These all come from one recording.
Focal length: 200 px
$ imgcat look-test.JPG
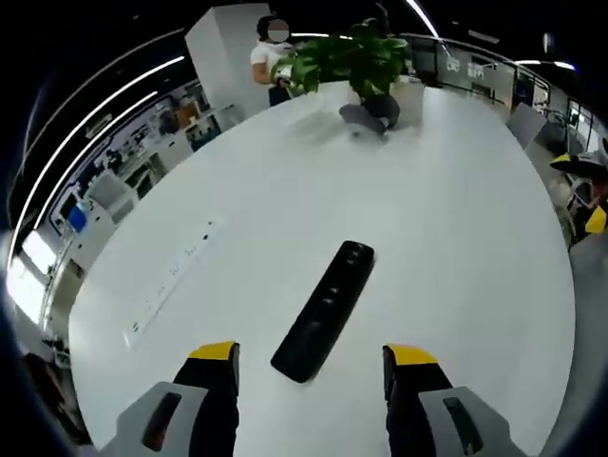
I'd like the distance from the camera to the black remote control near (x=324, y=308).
18.2 centimetres

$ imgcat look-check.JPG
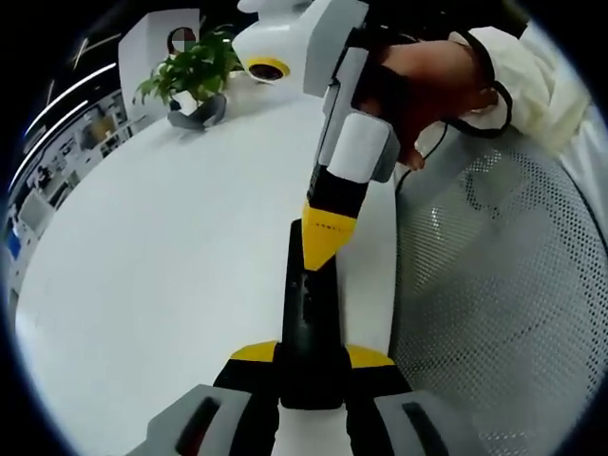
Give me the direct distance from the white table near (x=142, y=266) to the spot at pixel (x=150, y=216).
8.7 centimetres

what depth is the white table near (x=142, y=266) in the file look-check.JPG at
15.5 centimetres

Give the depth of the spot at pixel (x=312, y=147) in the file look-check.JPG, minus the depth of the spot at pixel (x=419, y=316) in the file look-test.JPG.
14.0 centimetres

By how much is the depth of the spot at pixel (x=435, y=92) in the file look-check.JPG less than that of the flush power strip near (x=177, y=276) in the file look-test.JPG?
18.7 centimetres

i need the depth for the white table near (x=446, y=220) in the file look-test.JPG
22.5 centimetres

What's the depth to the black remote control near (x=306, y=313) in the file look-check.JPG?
12.5 centimetres

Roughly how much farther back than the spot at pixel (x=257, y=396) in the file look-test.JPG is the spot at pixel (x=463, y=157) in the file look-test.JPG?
15.7 centimetres

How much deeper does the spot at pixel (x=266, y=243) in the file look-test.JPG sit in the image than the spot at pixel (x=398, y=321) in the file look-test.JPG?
9.6 centimetres

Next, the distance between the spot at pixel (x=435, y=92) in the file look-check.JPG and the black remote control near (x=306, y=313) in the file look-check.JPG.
16.4 centimetres

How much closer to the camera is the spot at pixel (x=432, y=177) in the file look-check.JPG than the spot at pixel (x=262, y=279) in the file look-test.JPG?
5.2 centimetres

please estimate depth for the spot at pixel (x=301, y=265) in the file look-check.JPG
15.0 centimetres

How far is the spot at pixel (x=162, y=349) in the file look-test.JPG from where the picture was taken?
18.9 centimetres

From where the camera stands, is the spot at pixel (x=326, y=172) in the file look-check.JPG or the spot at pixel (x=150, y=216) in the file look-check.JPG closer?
The spot at pixel (x=326, y=172) in the file look-check.JPG

